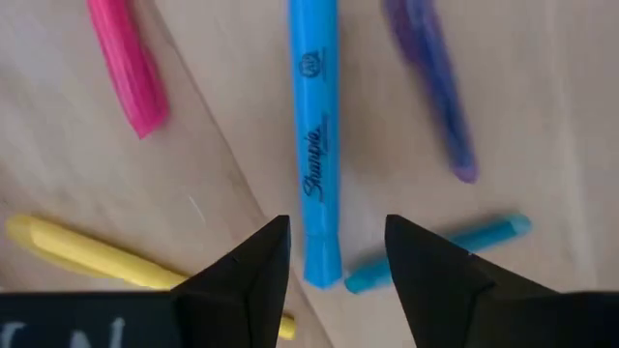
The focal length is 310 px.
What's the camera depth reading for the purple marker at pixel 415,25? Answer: Around 12 cm.
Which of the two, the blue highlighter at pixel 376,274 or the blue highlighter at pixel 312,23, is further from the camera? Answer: The blue highlighter at pixel 376,274.
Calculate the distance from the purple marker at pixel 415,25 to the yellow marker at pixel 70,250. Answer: Around 18 cm.
